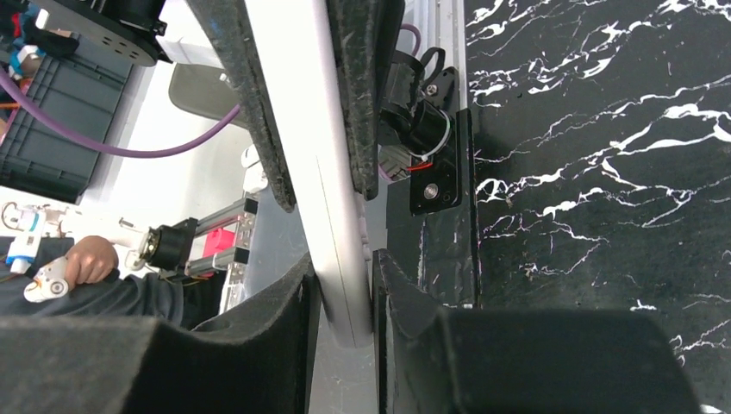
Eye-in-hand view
Relative to the camera, pixel (x=483, y=120) sits at a depth of 43.7 cm.
The z-distance from the camera to pixel (x=145, y=296) is 88.6 cm.
Pixel (x=508, y=100) lies at roughly 42.0 cm from the camera.
In this image, the depth of pixel (x=455, y=278) is roughly 40.0 cm.
